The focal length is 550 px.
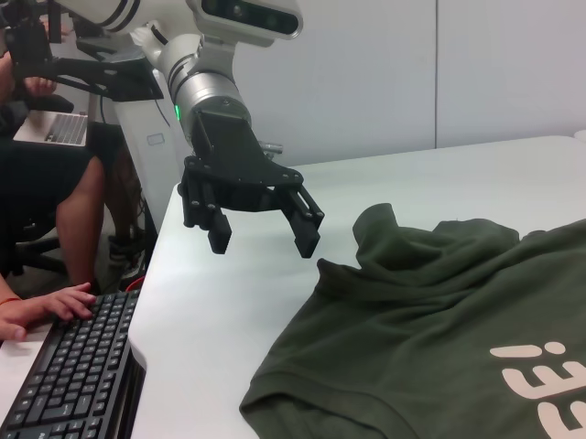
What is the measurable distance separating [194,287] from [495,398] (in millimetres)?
286

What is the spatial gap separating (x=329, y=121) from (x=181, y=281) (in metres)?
0.378

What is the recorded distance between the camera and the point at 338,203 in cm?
68.1

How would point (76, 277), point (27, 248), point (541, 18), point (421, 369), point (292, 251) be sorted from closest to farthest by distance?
1. point (421, 369)
2. point (292, 251)
3. point (541, 18)
4. point (76, 277)
5. point (27, 248)

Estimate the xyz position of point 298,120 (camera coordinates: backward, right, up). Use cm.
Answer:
(-81.3, -0.1, 14.8)

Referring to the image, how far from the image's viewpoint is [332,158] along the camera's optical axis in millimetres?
843

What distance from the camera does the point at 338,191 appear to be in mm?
719

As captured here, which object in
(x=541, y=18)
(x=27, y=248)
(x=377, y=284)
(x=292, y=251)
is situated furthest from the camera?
(x=27, y=248)

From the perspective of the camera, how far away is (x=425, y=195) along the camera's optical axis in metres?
0.678

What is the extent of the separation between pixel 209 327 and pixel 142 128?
1.255 meters

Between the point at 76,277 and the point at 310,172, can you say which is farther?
the point at 76,277

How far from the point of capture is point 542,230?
56.3 cm

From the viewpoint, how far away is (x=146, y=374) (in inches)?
16.54

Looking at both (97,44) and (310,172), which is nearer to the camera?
(310,172)

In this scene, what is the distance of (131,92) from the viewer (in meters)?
1.559

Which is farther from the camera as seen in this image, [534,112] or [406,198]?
[534,112]

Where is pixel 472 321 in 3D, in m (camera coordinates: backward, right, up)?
(-0.429, 0.133, -0.077)

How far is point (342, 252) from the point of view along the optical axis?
562 mm

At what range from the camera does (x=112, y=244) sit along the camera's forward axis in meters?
1.930

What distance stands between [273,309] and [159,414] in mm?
137

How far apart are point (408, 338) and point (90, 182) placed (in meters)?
1.410

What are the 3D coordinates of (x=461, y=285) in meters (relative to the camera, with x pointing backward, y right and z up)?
(-0.468, 0.137, -0.054)

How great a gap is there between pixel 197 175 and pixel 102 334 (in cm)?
49.2
